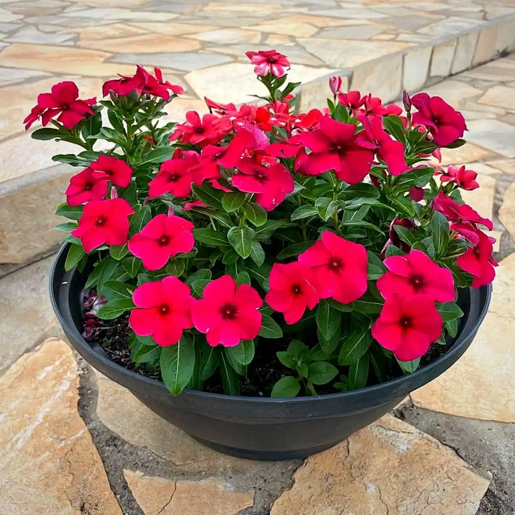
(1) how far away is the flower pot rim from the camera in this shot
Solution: 603 mm.
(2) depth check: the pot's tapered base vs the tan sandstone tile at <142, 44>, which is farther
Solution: The tan sandstone tile.
